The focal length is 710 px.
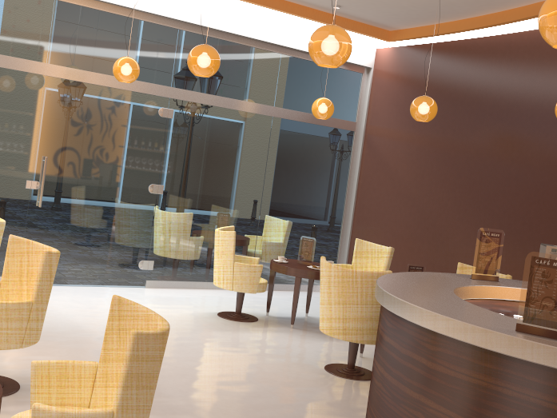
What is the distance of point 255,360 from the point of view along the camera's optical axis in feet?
21.5

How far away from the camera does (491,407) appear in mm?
3662

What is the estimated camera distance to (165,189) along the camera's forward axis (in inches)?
363

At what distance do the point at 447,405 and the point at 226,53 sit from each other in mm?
6662

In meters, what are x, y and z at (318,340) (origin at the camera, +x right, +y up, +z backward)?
(0.42, -1.41, -7.68)

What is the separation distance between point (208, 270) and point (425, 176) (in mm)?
3260

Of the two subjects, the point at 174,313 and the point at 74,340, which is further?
the point at 174,313

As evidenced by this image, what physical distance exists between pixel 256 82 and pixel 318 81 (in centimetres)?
108

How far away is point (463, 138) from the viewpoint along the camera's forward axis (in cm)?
933

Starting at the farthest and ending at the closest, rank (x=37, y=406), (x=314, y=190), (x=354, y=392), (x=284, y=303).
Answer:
1. (x=314, y=190)
2. (x=284, y=303)
3. (x=354, y=392)
4. (x=37, y=406)

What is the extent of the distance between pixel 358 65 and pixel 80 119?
4.46 m

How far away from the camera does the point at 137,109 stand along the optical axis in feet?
29.1

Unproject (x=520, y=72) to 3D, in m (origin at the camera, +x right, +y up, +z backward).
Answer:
(2.90, 1.64, -8.59)

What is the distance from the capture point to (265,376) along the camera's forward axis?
6.11 metres

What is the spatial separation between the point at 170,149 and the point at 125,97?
910mm

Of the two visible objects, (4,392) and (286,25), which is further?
(286,25)

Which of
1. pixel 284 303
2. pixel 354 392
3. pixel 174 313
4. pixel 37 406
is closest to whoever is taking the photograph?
pixel 37 406

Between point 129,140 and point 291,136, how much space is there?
2.52m

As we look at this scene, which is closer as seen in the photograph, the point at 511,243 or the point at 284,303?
the point at 511,243

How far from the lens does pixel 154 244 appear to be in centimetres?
924

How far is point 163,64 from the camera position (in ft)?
29.5

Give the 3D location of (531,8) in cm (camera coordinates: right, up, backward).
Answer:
(287, 228, -810)

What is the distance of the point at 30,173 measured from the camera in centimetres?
821
